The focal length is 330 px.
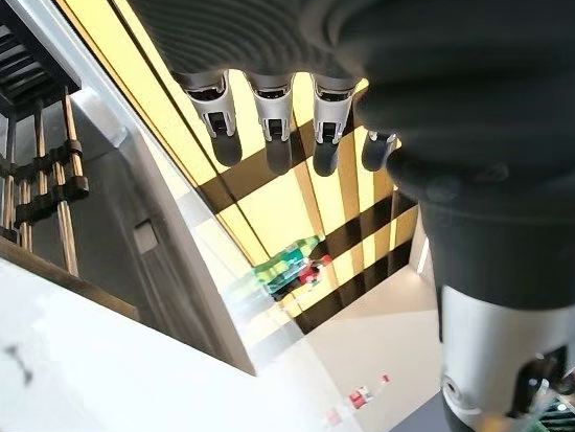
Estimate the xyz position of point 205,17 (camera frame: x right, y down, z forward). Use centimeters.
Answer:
(-1.7, -4.2, 7.2)

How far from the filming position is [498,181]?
6.4cm

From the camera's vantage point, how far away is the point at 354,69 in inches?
2.75

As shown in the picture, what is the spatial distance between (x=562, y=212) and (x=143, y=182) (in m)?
0.50

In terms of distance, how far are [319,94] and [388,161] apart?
0.261 ft

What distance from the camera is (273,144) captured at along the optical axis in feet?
0.56

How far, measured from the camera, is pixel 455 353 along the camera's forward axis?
0.10m

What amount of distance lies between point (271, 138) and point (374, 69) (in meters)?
0.10

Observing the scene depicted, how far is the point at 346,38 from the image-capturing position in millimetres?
63

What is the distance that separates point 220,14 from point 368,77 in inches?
1.33

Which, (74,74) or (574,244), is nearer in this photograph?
(574,244)

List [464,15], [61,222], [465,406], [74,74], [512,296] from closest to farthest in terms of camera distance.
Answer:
[464,15], [512,296], [465,406], [61,222], [74,74]

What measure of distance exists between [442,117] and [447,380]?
9.9 centimetres

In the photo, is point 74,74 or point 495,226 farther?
point 74,74

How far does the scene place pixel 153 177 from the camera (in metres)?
0.49

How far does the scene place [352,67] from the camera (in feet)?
0.23

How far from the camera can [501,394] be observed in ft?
0.34

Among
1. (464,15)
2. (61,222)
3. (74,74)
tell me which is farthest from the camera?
(74,74)

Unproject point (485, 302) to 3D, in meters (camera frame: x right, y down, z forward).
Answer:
(0.052, 0.023, 0.085)

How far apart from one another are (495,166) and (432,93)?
1.9 cm

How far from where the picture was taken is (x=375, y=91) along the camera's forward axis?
0.07m

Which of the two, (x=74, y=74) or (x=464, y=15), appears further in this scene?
(x=74, y=74)

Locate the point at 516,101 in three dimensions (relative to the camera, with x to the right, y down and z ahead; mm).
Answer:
(38, -19, 55)
